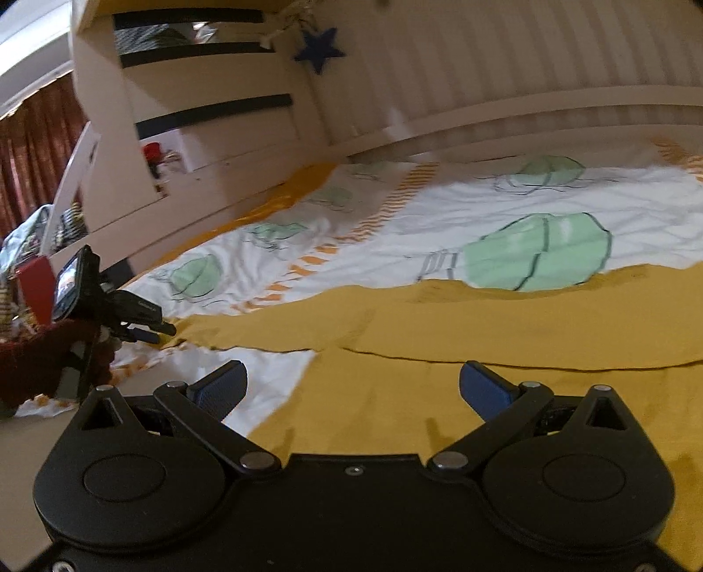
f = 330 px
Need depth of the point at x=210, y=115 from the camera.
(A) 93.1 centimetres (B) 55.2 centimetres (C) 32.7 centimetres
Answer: (A) 93.1 centimetres
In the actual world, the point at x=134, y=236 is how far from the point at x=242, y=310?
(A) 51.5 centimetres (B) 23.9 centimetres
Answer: (A) 51.5 centimetres
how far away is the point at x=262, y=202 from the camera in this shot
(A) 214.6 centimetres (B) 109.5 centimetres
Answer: (B) 109.5 centimetres
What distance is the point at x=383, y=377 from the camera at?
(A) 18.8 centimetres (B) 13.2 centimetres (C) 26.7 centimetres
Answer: (C) 26.7 centimetres
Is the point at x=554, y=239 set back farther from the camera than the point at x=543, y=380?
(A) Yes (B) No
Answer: (A) Yes
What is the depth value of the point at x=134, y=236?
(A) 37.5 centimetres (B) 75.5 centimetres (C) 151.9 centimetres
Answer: (B) 75.5 centimetres
